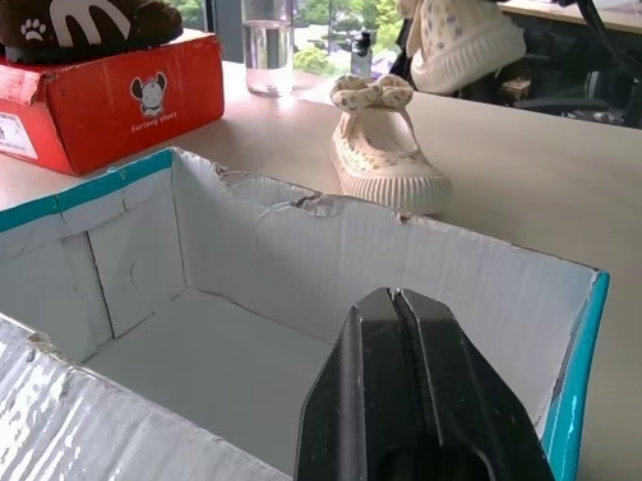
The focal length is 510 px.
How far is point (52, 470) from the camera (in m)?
0.110
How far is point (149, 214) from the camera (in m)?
0.244
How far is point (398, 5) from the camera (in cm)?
34.0
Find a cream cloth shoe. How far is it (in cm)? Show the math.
Location: (461, 38)
Opposite edges: (407, 39), (506, 17)
Size in the image = sqrt((506 - 407)**2 + (39 - 17)**2) = 101 px
Actual size ~ 6.4 cm
Depth = focal length * actual size / size in the image = 510 * 6.4 / 101 = 32.3 cm
